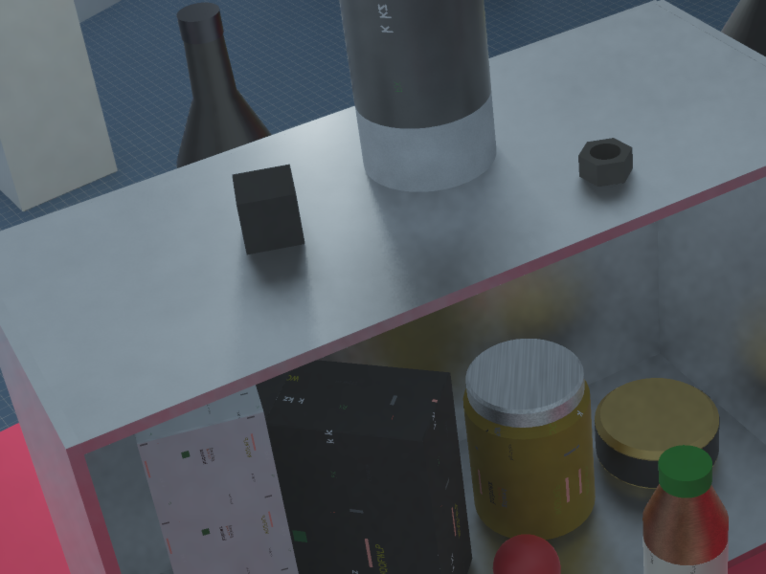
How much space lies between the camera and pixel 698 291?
1.060m

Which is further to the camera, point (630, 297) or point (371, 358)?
point (630, 297)

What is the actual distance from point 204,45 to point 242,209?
11.59 inches

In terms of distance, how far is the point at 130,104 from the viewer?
353.1 centimetres

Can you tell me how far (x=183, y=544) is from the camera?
80.4 centimetres

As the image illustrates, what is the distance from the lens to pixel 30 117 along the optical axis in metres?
3.102

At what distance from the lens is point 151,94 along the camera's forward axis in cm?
356.2

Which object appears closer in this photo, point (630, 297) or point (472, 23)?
point (472, 23)

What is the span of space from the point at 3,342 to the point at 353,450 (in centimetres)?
21.1

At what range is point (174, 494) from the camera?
783 mm

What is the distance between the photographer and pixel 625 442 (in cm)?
102.0

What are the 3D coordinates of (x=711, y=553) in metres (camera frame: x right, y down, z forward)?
(0.189, 0.153, 0.865)

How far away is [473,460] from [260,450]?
24.3cm

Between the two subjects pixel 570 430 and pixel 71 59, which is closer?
pixel 570 430

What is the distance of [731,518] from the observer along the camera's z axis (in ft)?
3.278

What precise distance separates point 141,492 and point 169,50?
113.40 inches

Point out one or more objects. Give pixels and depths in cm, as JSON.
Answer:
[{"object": "cube", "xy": [268, 209], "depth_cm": 78.2}, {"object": "box", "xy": [371, 470], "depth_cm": 88.3}]

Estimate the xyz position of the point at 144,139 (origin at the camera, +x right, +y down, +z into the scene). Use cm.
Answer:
(-53.7, -33.2, 338.8)
